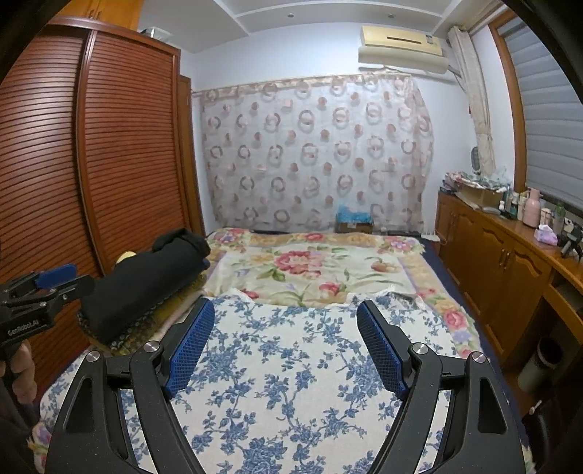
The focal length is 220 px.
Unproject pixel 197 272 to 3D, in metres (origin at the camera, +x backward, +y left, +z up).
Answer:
(-0.454, 0.188, -0.067)

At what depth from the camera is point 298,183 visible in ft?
6.805

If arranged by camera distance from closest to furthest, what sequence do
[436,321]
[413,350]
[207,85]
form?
[413,350] → [436,321] → [207,85]

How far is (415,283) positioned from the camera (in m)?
0.902

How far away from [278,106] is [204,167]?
1000mm

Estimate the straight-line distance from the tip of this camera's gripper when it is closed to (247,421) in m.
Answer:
0.215

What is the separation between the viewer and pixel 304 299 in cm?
87.2

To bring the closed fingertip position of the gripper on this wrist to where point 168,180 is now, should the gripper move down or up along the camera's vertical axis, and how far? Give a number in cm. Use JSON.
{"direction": "up", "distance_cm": 39.9}

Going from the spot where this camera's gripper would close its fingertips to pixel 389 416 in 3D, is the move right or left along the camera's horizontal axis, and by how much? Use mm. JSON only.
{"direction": "right", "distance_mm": 129}

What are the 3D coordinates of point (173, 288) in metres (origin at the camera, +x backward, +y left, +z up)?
(-0.389, 0.217, -0.090)

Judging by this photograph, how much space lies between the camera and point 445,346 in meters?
0.276

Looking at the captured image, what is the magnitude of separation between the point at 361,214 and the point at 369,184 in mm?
299

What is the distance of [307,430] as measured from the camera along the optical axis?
0.650 ft

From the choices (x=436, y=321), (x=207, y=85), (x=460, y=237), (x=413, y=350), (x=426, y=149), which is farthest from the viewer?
(x=207, y=85)

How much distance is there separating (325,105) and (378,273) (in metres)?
1.571

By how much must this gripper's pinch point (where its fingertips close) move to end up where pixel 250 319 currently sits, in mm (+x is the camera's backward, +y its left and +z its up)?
(-279, 69, -113)

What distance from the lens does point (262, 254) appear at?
1.321 m

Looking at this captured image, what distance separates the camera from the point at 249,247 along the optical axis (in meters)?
1.417

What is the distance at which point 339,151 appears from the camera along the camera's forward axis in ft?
6.203

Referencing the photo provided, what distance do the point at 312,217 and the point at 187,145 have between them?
144.8 centimetres

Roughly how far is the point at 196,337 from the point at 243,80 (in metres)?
2.399

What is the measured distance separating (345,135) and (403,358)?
2081 mm

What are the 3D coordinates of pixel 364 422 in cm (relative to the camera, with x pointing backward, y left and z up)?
(-19.7, -9.7, -22.2)

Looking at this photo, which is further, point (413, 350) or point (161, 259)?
point (161, 259)

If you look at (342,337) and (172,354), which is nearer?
(172,354)

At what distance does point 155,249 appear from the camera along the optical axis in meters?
0.427
